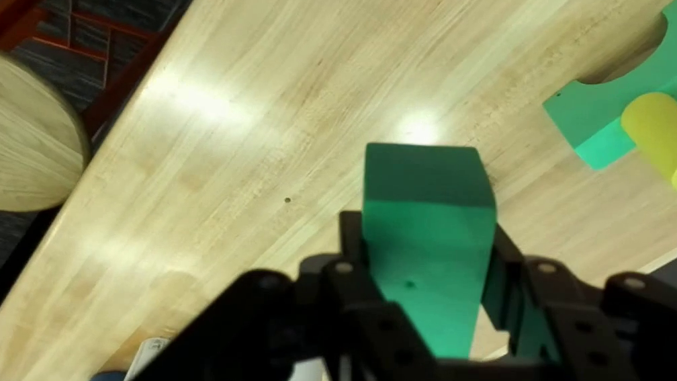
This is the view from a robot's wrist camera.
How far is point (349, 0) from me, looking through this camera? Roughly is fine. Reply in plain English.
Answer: The camera is 402mm from point (349, 0).
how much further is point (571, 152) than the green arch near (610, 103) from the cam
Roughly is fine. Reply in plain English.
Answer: Around 99mm, I think.
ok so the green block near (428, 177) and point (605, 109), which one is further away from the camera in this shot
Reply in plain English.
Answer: Point (605, 109) is more distant.
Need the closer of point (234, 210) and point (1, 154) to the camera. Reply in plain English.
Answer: Looks like point (234, 210).
